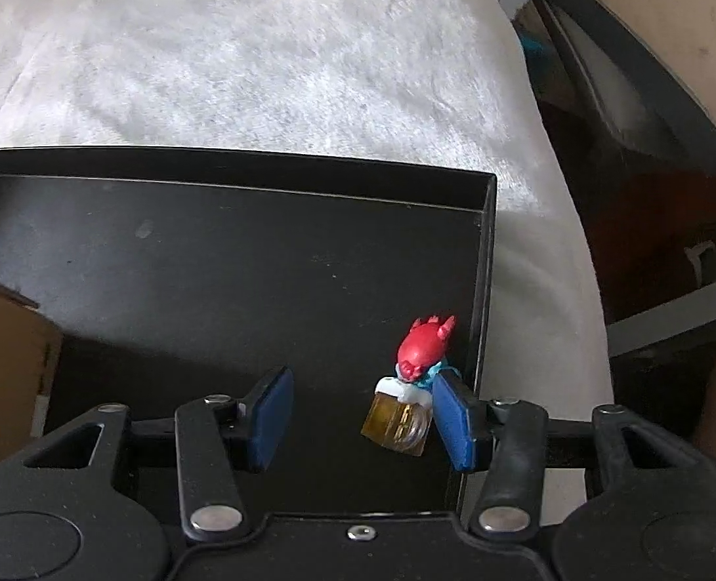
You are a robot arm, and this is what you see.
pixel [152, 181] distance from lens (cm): 26.4
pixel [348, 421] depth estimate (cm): 20.9
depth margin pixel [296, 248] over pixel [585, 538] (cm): 19.0
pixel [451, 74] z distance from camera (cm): 26.7
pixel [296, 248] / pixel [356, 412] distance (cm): 8.7
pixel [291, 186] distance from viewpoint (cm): 24.5
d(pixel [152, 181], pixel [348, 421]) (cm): 17.8
